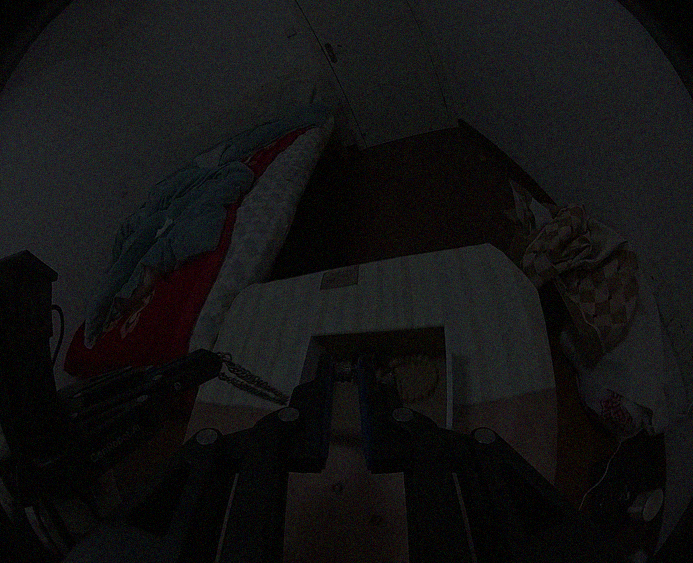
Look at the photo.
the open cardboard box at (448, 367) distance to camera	254 mm
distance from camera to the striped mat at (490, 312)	344 mm
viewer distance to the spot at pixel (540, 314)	310 mm
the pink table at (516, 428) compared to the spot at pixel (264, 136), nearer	the pink table at (516, 428)
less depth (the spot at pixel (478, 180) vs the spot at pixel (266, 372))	the spot at pixel (266, 372)
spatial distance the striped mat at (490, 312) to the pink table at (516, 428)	170 mm
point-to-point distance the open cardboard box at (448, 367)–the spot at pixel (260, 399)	300 mm
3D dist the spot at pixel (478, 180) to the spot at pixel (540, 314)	1288 mm
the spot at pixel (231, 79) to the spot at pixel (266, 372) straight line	2413 mm
